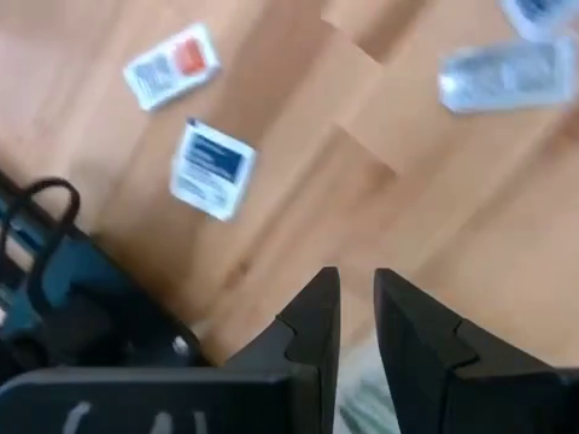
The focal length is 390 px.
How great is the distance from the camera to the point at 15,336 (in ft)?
0.738

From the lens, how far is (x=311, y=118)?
0.225 m

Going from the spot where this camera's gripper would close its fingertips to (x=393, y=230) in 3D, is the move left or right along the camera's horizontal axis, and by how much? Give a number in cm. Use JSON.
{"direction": "right", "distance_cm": 4.0}

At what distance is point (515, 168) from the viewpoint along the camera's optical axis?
19.4 cm

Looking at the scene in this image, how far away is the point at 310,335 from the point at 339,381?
202 millimetres

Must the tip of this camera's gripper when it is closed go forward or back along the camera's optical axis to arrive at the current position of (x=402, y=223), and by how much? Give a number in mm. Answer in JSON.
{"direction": "forward", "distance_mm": 110}

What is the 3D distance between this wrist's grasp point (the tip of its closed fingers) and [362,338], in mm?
143

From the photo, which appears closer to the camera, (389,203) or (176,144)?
(389,203)

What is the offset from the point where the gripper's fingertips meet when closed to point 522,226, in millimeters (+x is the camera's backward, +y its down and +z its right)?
(-89, -15, 105)

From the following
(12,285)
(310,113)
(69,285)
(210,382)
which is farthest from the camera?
(12,285)

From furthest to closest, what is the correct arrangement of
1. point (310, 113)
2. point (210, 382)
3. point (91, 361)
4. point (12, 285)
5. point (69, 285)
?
1. point (12, 285)
2. point (69, 285)
3. point (91, 361)
4. point (310, 113)
5. point (210, 382)

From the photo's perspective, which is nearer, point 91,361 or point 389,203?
point 389,203

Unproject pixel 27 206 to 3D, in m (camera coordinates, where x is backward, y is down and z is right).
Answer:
(-0.295, -0.007, -0.187)

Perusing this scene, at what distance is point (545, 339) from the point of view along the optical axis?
20.3 centimetres

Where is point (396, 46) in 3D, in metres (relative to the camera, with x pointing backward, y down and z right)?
(-0.203, -0.091, 0.057)

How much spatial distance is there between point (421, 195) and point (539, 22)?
0.102 m

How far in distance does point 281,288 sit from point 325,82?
128 mm

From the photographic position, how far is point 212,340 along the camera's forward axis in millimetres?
274

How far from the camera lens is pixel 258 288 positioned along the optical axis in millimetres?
255

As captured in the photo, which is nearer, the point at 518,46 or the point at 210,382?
the point at 210,382

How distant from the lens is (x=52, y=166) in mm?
291

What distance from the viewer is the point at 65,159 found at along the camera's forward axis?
28.7 centimetres

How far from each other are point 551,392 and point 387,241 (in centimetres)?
19.0

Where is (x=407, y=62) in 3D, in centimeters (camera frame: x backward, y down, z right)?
(-20.3, -8.2, 6.3)

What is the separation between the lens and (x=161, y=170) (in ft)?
0.863

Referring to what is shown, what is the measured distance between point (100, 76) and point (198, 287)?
0.152 m

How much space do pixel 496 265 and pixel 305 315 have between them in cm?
17.2
